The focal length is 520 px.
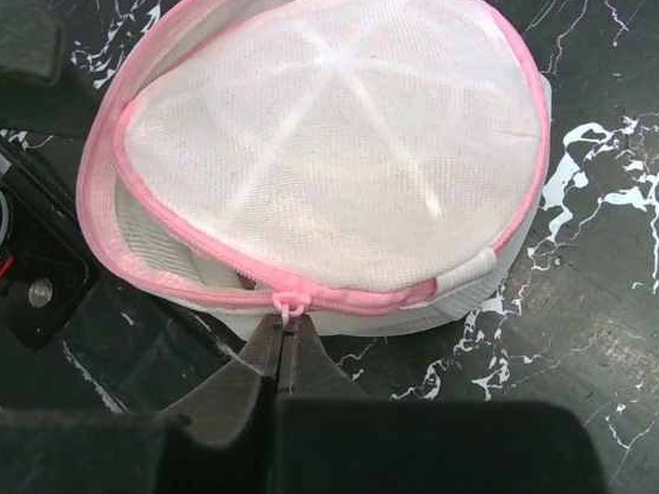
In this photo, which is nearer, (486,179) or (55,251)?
(486,179)

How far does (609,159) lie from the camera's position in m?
0.265

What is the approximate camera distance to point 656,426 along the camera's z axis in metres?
0.232

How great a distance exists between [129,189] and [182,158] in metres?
0.019

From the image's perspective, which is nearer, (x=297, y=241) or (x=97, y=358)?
(x=297, y=241)

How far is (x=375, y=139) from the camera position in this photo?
0.161 metres

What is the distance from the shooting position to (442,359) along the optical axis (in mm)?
264

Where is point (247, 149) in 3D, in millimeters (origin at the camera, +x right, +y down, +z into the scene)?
(-25, -30, 159)

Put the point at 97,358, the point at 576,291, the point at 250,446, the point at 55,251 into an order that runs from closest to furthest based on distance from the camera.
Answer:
the point at 250,446 < the point at 576,291 < the point at 97,358 < the point at 55,251

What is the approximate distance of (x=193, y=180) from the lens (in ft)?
0.518

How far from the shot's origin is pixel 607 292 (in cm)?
25.1

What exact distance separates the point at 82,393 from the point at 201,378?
82 millimetres

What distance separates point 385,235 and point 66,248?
0.269 m

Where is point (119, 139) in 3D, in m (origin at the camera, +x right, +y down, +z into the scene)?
(-0.068, -0.035, 0.167)

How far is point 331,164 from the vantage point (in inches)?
6.22

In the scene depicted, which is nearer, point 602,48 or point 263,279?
point 263,279

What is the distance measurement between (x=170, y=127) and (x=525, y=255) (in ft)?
0.608

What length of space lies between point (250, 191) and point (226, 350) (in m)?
0.168

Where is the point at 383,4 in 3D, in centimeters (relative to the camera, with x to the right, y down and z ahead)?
(1.8, -8.1, 17.5)

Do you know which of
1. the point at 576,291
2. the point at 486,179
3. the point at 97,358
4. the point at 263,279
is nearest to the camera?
the point at 263,279

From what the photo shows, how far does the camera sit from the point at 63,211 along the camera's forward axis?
355 millimetres

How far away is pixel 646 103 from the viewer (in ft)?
0.874

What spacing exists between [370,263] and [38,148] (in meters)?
0.328
